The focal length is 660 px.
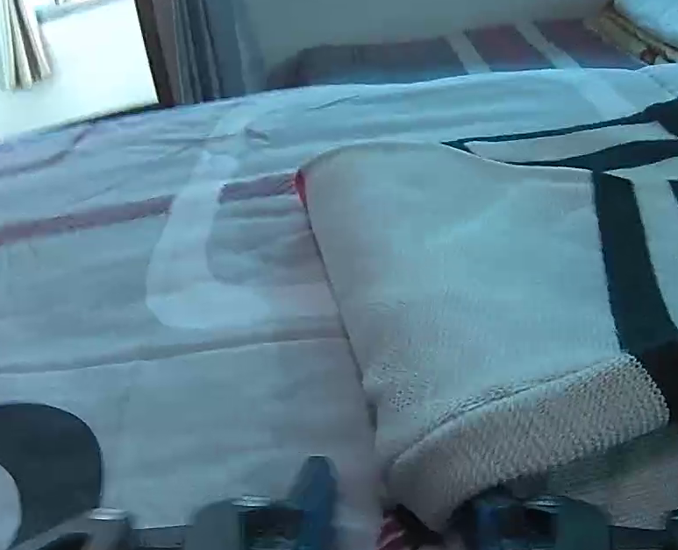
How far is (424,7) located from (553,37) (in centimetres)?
36.8

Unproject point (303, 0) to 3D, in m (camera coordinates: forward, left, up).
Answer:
(1.691, 0.108, 0.757)

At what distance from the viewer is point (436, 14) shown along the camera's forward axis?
1721mm

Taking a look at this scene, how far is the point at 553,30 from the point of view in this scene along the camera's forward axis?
5.360 ft

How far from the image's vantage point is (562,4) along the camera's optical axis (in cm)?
170.4

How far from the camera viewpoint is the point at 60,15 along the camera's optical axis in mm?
3112

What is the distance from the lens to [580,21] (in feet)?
5.57

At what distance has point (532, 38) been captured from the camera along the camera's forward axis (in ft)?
5.22

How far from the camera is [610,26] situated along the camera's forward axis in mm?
1529

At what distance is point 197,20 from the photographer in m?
1.56

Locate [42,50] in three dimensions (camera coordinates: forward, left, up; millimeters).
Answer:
(3115, 1609, 1216)

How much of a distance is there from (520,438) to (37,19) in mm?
3669

